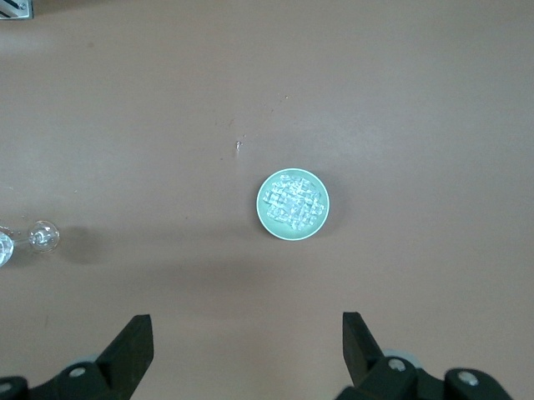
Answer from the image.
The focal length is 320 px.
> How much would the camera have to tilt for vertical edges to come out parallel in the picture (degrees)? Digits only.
84
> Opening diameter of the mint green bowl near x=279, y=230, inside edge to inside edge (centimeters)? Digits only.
13
